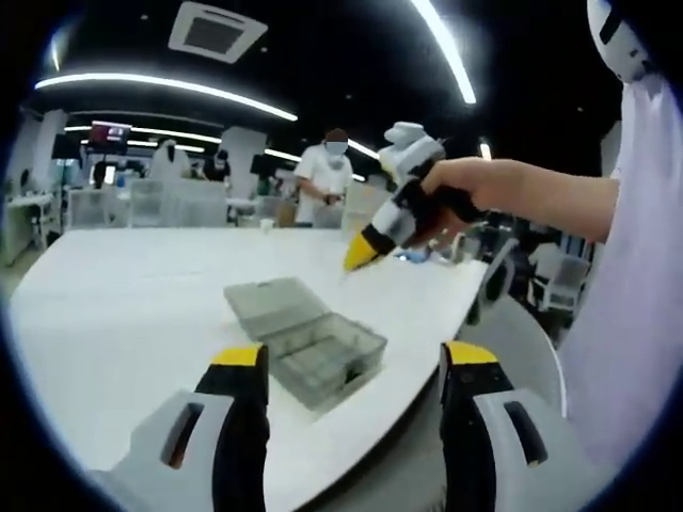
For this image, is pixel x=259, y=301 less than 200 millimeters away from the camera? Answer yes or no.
No.

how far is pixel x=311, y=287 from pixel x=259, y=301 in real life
256 millimeters.

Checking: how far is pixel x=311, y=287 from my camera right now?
610 millimeters.

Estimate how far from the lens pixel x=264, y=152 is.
5077 millimeters.

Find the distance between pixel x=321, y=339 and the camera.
374 millimeters.

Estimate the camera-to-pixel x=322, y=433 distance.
189 millimeters.

